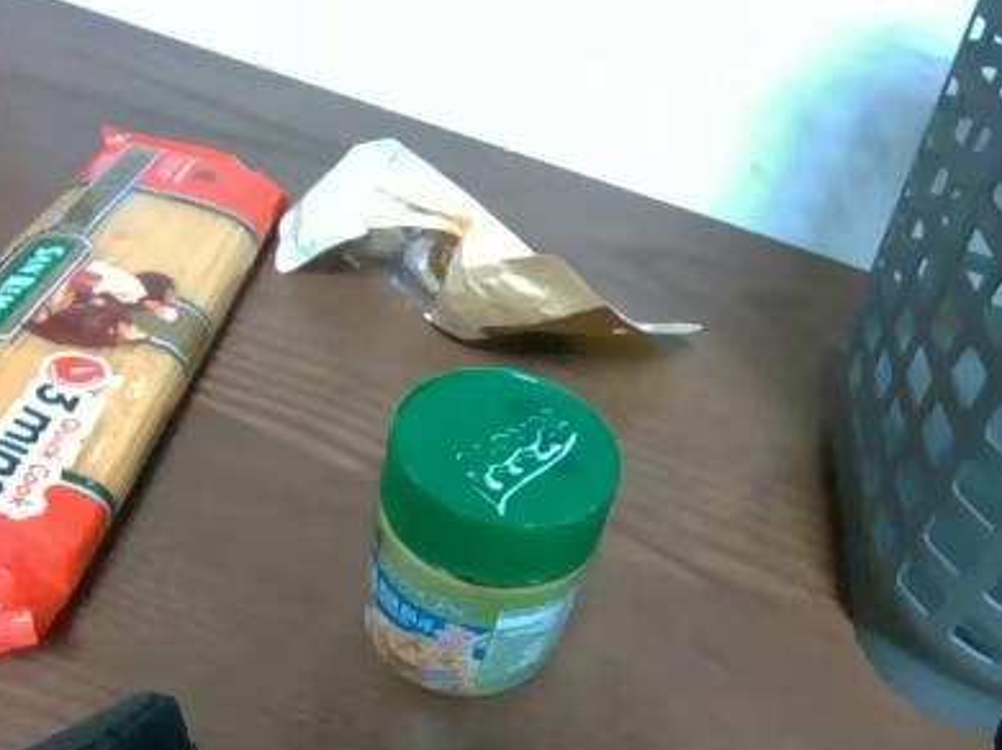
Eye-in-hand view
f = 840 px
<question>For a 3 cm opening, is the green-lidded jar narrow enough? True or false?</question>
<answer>false</answer>
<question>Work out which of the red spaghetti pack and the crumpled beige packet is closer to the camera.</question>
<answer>Between the crumpled beige packet and the red spaghetti pack, the nearer to the camera turns out to be the red spaghetti pack.</answer>
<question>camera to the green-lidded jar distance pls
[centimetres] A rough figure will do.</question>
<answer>Seen from the camera, the green-lidded jar lies at a depth of 21 cm.</answer>
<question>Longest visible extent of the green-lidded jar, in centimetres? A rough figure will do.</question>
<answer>The estimated length of the green-lidded jar is 10 cm.</answer>
